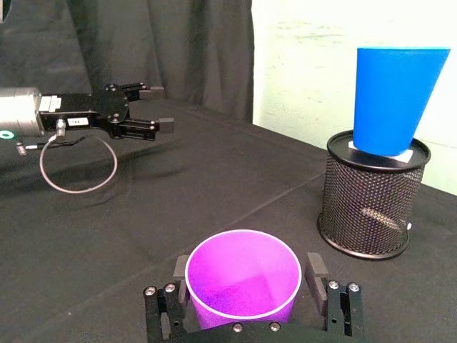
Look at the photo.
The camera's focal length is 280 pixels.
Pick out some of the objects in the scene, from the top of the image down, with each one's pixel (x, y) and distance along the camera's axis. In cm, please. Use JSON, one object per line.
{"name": "blue cup", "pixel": [395, 86], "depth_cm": 20.1}
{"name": "black mesh pencil holder", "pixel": [368, 204], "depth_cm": 23.7}

